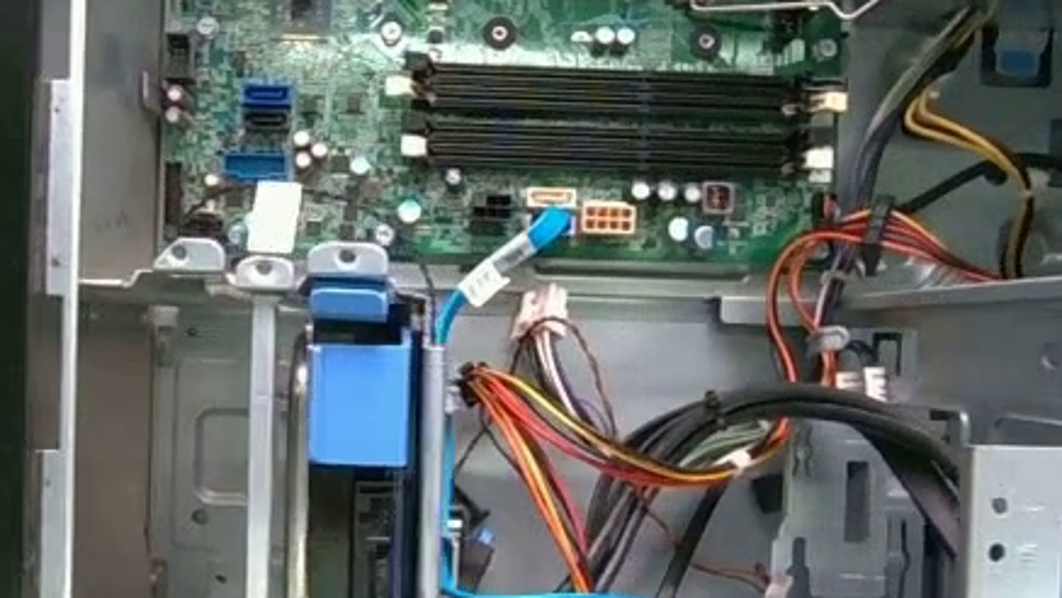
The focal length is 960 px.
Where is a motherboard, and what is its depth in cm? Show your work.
Position in the image: (433, 25)
Endpoints: (168, 1), (831, 14)
Apparent span = √((831 - 168)² + (14 - 1)²) = 663 px
Real span ≈ 24.2 cm
Depth = focal length × real span / apparent span = 960 × 24.2 / 663 = 35.0 cm
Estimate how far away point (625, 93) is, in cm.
34.6
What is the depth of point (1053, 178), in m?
0.359
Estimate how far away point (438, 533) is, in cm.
22.2
